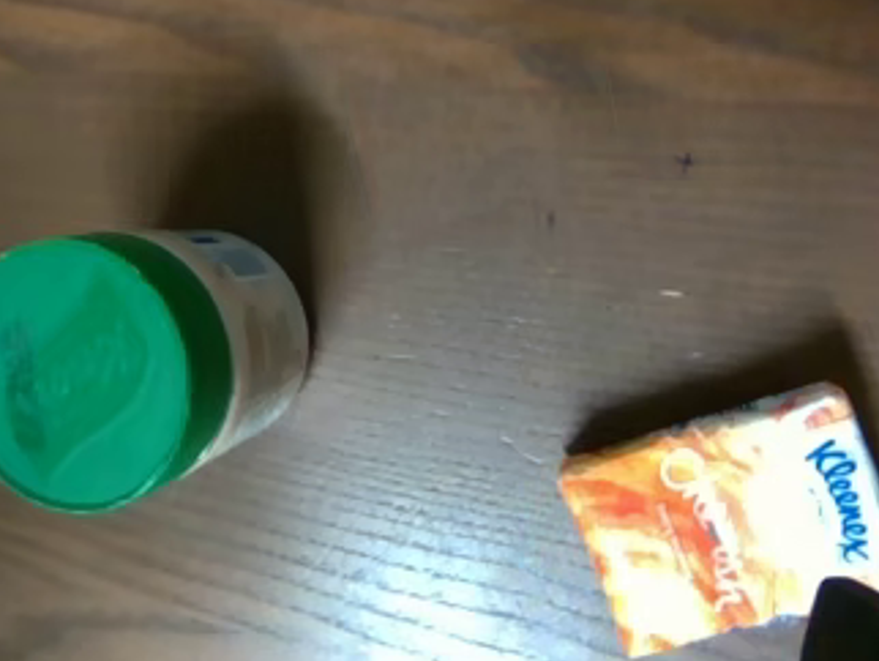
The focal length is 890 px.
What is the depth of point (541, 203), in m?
0.25
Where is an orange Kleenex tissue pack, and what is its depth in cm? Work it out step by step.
Pixel: (730, 509)
Edges: (702, 420), (760, 622)
Size in the image = √((760 - 702)² + (622 - 420)²) = 210 px
Physical size ≈ 5.3 cm
Depth = focal length · physical size / size in the image = 890 · 5.3 / 210 = 22.5 cm
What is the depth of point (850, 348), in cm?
23.0
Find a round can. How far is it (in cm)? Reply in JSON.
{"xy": [129, 342], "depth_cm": 19.9}
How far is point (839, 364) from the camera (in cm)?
23.2
